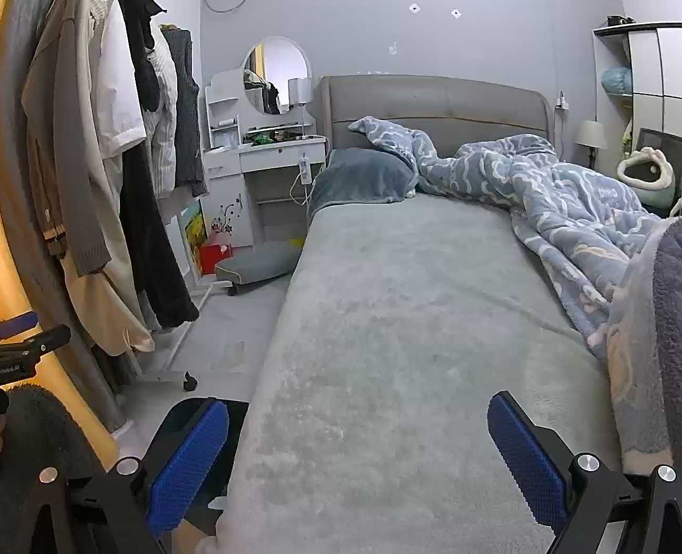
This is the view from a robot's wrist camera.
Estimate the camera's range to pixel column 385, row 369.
about 36.7 centimeters
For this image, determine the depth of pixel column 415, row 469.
about 23.7 centimeters
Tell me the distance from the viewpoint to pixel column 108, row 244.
about 58.8 centimeters
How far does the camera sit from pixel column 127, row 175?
about 64.3 centimeters
